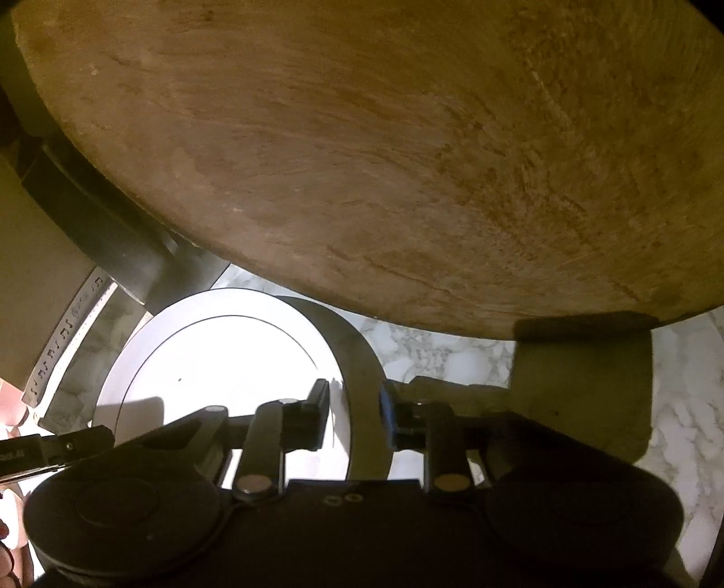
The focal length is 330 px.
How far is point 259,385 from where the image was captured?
18.8 centimetres

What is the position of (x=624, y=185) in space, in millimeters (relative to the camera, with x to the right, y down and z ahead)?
(87, -40, 78)

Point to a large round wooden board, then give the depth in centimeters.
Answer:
[385,149], 9.7 centimeters

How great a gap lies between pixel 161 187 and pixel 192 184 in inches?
0.83

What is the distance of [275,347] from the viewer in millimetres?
189

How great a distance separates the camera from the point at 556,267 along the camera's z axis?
4.87 inches

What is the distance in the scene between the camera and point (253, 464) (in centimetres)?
6.5

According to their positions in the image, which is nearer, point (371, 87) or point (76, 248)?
point (371, 87)

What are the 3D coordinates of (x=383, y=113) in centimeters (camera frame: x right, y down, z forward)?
(0.8, -5.6, 8.5)

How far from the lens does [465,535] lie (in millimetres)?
44

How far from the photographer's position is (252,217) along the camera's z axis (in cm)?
14.2

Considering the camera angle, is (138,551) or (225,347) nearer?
(138,551)

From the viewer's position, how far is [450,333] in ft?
0.66

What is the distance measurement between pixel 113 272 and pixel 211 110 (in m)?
0.18

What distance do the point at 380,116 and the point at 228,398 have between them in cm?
17.5

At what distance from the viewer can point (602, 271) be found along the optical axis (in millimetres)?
116

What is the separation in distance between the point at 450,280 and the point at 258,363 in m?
0.12

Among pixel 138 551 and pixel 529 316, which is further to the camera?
pixel 529 316
